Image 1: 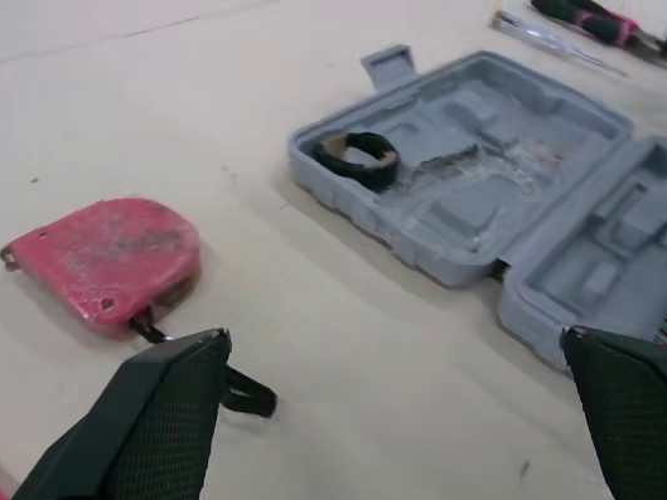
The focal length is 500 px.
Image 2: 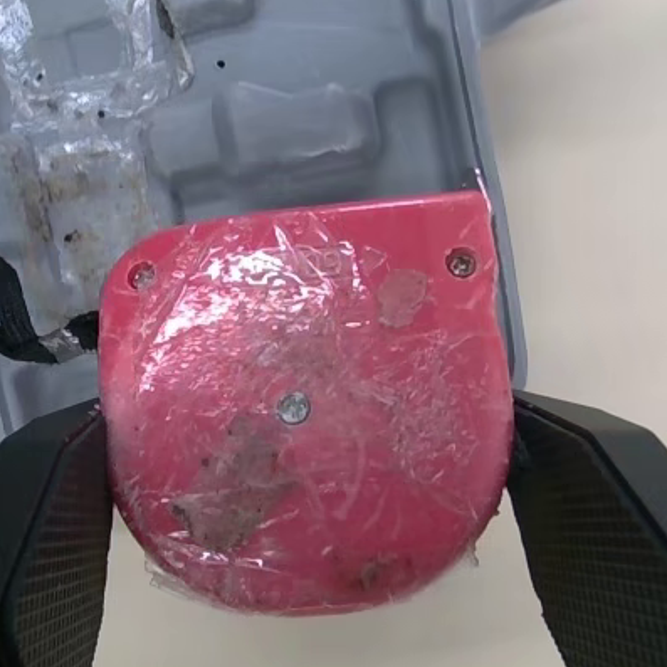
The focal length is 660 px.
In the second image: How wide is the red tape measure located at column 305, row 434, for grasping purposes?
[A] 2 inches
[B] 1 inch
A
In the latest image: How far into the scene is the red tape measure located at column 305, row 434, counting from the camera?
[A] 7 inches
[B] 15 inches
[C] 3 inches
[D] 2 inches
C
